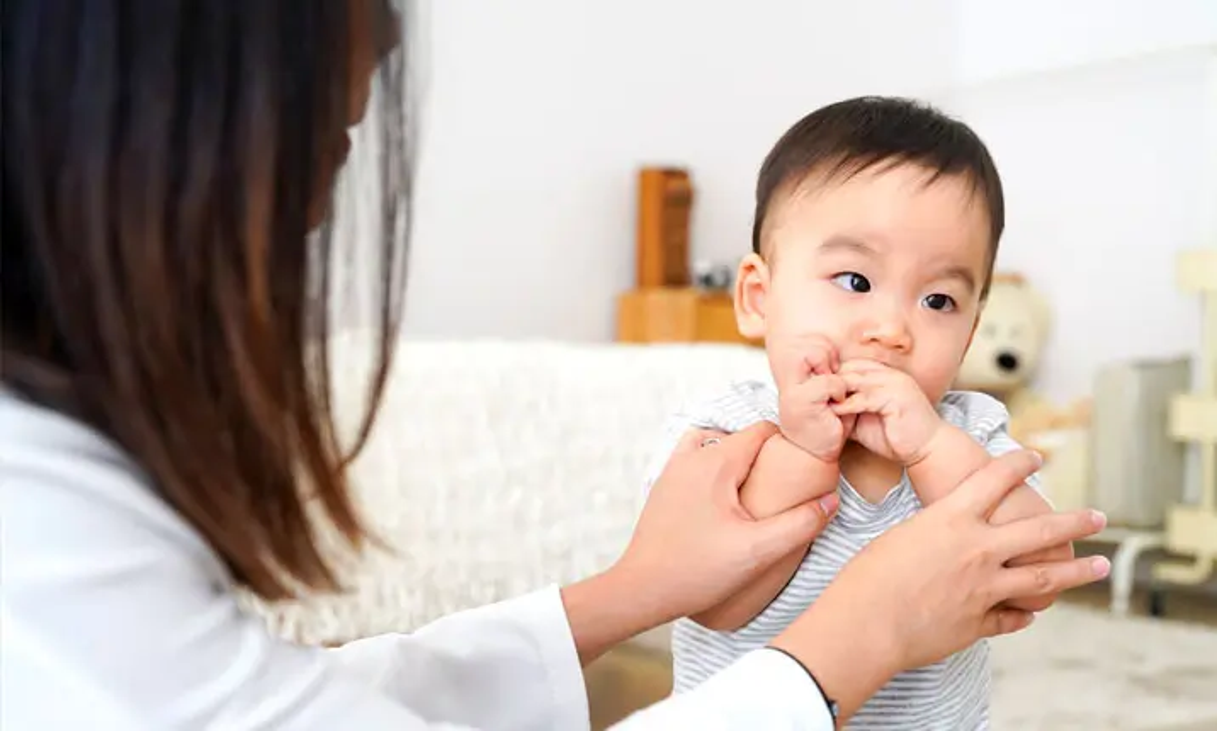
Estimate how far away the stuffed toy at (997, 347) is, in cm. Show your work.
Edge pixels: (1026, 278), (987, 393)
Actual size ≈ 33.4 cm
Size in pixels = √((1026 − 987)² + (393 − 278)²) = 121 px
Focal length ≈ 1350 px
Depth = focal length × actual size / size in pixels = 1350 × 33.4 / 121 = 372.6 cm
